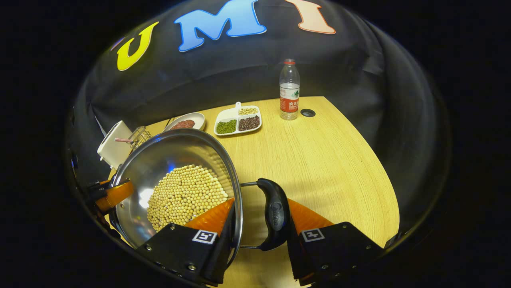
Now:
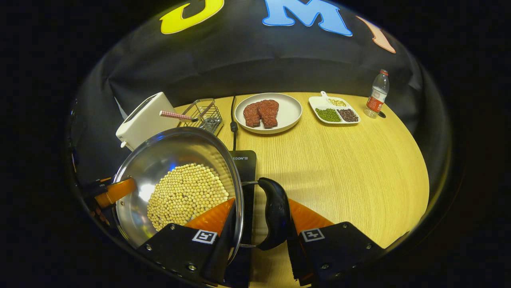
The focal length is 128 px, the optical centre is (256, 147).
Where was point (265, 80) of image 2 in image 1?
[190, 101]
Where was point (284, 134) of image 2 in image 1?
hidden
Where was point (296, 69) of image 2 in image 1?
[210, 87]
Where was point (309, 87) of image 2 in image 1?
[226, 100]
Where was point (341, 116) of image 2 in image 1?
[239, 125]
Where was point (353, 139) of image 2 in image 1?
[241, 148]
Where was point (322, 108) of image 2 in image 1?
[226, 120]
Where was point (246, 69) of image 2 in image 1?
[174, 95]
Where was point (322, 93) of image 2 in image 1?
[237, 103]
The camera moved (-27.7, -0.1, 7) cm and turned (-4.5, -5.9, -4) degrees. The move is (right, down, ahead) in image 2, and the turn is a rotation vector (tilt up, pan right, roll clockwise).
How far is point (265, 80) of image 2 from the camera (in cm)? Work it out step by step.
Same point in image 1: (190, 101)
Lens distortion: too large to triangulate
Depth by eye ≈ 44.6 cm
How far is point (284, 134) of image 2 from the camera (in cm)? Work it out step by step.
Same point in image 1: hidden, so can't triangulate
Depth by eye ≈ 34.1 cm
